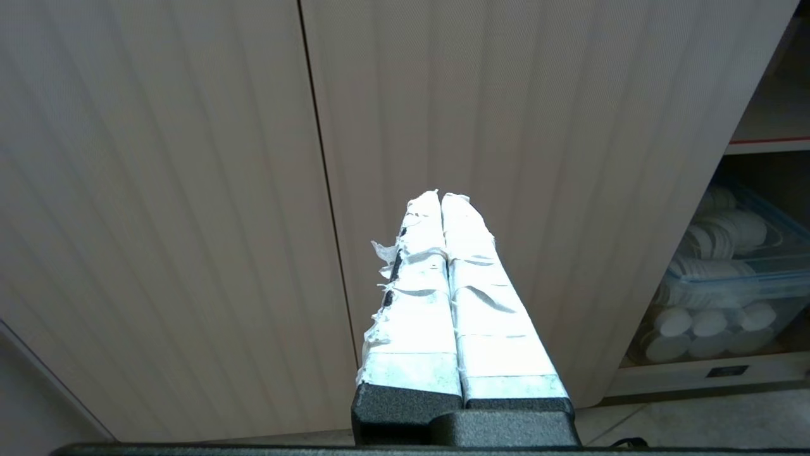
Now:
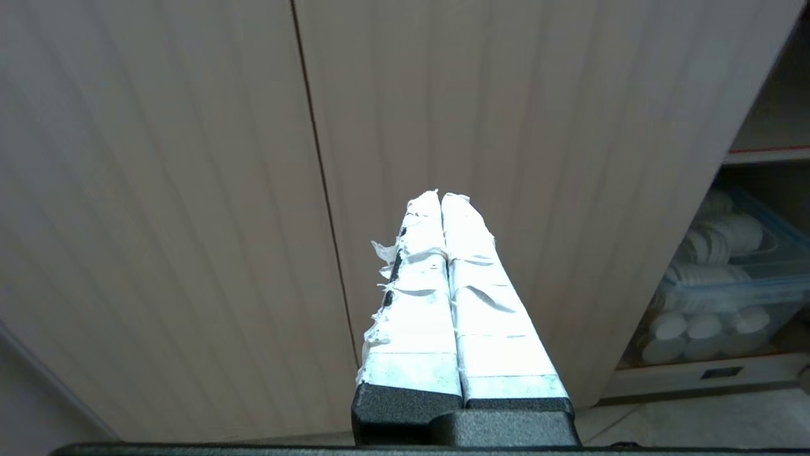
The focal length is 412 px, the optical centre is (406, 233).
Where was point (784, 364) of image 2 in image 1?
[791, 362]
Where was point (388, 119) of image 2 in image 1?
[390, 97]
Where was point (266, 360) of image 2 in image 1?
[264, 353]
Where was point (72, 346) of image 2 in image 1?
[67, 337]
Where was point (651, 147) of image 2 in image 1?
[655, 130]
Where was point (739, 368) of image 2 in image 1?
[745, 367]
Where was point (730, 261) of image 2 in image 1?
[734, 256]
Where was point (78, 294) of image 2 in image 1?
[73, 281]
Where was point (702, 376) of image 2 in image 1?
[708, 375]
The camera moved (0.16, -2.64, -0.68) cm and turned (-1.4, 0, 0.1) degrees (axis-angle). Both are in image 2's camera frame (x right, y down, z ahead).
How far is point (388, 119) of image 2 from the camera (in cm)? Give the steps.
Same point in image 1: (390, 97)
Lens distortion: small
With the camera's turn undone = (390, 97) rotated by (1.4, 0, -0.1) degrees = (390, 86)
Parallax in y = 86 − 119 = -33 px
Pixels from centre = 86 − 233 = -147 px
Depth = (focal length × move down − pixels from centre × move ahead) ÷ parallax = (412 × (-2.64) − (-147) × (-0.68)) ÷ (-33) = (-1087.68 − 99.96) ÷ (-33) = -1187.64 ÷ (-33) = 36.0 cm
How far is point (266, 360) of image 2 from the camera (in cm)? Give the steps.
Same point in image 1: (264, 353)
Lens distortion: small
With the camera's turn undone = (264, 353) rotated by (1.4, 0, -0.1) degrees = (265, 342)
Parallax in y = 342 − 360 = -18 px
Pixels from centre = 342 − 233 = 109 px
Depth = (focal length × move down − pixels from centre × move ahead) ÷ parallax = (412 × (-2.64) − 109 × (-0.68)) ÷ (-18) = (-1087.68 − (-74.12)) ÷ (-18) = -1013.56 ÷ (-18) = 56.3 cm
